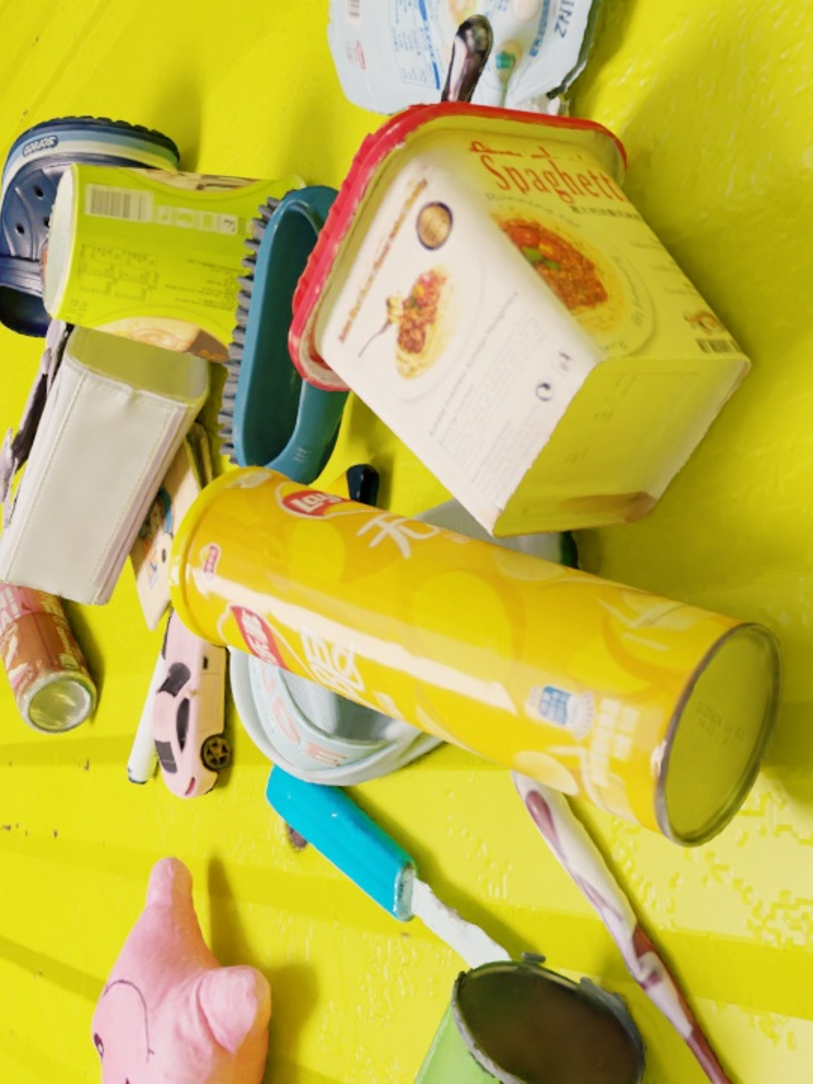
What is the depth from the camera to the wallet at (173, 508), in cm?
86.4
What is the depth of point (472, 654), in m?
0.43
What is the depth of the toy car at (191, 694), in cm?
80.7
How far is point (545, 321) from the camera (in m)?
0.42
